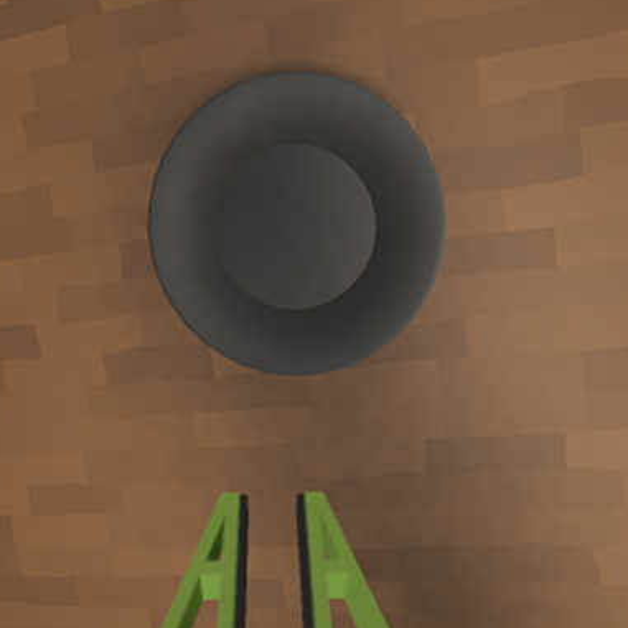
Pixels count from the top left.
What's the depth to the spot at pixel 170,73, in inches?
Approx. 13.0 inches
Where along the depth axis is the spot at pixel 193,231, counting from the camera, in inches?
Approx. 13.2 inches
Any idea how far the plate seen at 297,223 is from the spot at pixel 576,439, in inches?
Approx. 7.6 inches
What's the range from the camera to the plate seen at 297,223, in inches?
Approx. 13.0 inches
